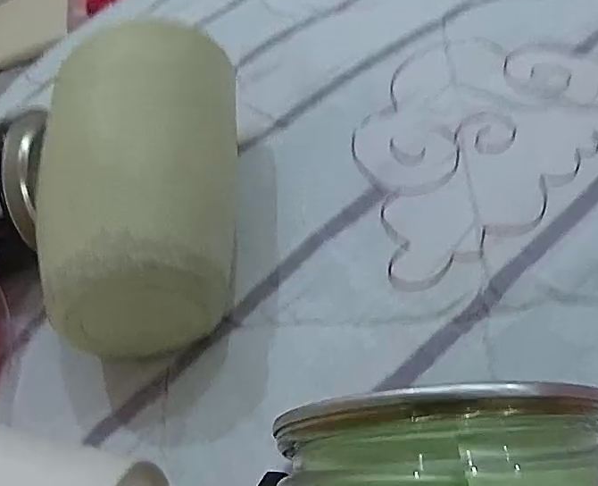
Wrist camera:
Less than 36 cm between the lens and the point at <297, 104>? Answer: yes
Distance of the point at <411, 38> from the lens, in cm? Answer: 26.1 cm
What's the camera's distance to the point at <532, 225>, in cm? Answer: 17.8 cm
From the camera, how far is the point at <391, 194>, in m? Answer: 0.203 m
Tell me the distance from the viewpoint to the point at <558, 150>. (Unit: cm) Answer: 19.5 cm
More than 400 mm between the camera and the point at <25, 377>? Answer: no
